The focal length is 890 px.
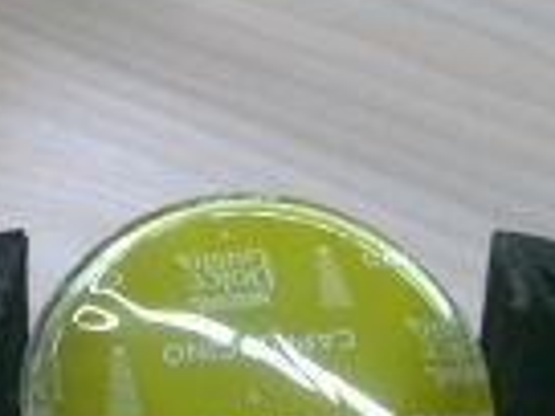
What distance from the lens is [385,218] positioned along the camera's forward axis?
0.607 ft

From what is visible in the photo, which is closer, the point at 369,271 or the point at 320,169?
the point at 369,271

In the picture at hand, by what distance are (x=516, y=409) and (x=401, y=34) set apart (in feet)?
0.452

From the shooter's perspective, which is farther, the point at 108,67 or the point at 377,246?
the point at 108,67

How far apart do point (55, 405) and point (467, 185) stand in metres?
0.127

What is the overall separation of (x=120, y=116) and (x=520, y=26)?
0.100 metres

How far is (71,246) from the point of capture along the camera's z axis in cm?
17.2

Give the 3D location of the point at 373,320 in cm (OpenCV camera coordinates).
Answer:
(0.9, 1.1, 8.9)

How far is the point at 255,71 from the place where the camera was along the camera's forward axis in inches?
8.01

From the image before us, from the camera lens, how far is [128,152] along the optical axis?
0.186 m

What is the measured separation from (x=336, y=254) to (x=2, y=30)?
0.138 meters

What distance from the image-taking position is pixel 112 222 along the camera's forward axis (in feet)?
0.578

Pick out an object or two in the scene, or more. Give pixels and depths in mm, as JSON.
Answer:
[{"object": "yellow Cappuccino capsule", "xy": [255, 409], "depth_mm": 85}]

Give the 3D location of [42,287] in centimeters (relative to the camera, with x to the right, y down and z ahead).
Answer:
(-4.5, 1.5, 16.6)

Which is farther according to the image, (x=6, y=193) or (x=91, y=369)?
(x=6, y=193)

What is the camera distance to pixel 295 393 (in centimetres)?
8.6

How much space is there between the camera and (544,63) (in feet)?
0.708

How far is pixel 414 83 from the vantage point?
0.681 ft
